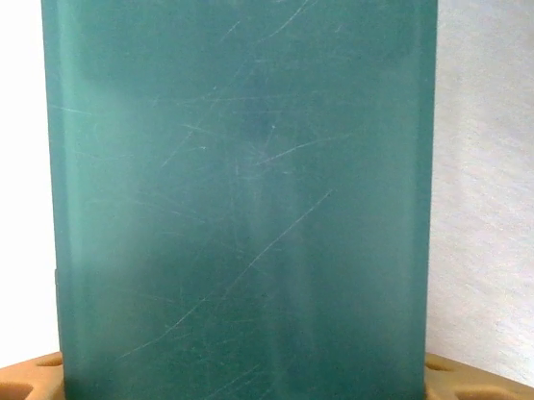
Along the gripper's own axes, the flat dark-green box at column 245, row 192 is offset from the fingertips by 0.0 centimeters to the left, 4.7 centimeters up and 0.4 centimeters back.
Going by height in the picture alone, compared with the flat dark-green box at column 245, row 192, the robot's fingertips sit lower.
